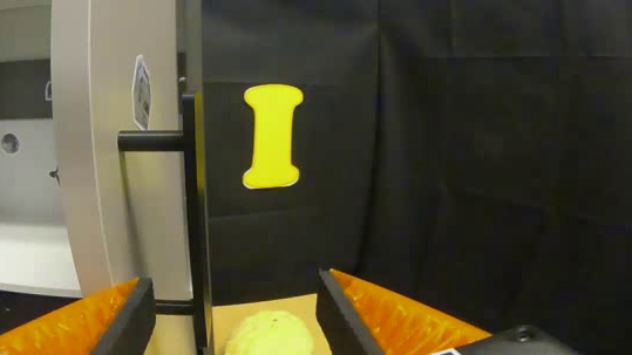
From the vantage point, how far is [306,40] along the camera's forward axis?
1.024m

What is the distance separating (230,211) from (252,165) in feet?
0.544

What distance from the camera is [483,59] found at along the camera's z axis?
0.832 meters

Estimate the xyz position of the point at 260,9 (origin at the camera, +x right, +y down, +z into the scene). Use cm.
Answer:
(-13.8, -52.8, 94.5)

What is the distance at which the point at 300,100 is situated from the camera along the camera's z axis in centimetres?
106.7

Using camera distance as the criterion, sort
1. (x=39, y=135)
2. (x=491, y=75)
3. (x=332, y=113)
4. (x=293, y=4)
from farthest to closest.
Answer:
1. (x=332, y=113)
2. (x=293, y=4)
3. (x=491, y=75)
4. (x=39, y=135)

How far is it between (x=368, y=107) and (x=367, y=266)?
617 mm

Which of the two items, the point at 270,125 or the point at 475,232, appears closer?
the point at 475,232

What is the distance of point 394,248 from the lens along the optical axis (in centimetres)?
119.0

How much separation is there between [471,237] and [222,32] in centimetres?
91.8

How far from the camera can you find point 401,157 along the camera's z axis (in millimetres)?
1123

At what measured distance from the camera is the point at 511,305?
2.711 feet

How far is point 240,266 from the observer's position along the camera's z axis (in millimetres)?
1138

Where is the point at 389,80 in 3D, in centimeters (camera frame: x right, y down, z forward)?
(23.7, -32.5, 111.0)

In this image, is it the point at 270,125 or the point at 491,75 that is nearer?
the point at 491,75

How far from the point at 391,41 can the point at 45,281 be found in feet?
3.634

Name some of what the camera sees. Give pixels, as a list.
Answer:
- dark bar handle [158, 141]

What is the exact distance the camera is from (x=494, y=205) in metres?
0.874
